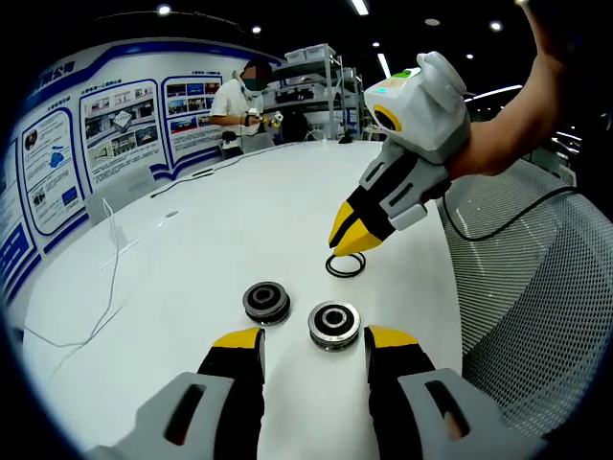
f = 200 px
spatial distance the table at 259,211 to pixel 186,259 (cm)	17.4
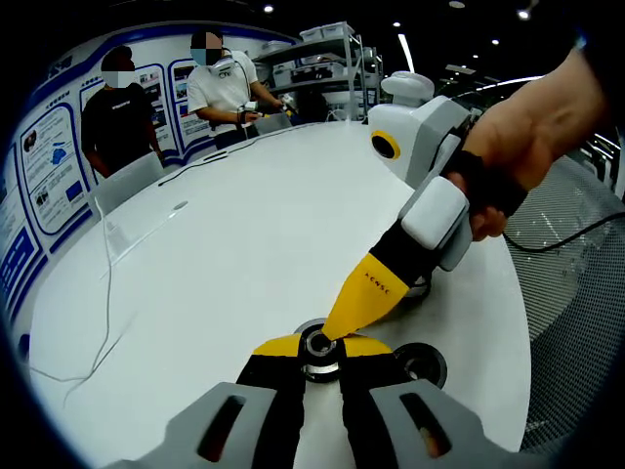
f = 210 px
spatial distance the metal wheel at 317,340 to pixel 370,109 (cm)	16.9
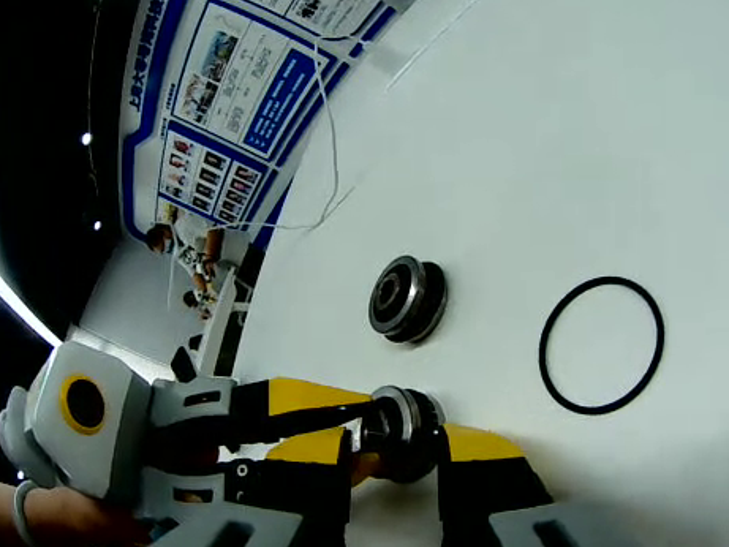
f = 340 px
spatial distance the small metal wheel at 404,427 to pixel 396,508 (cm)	4.7
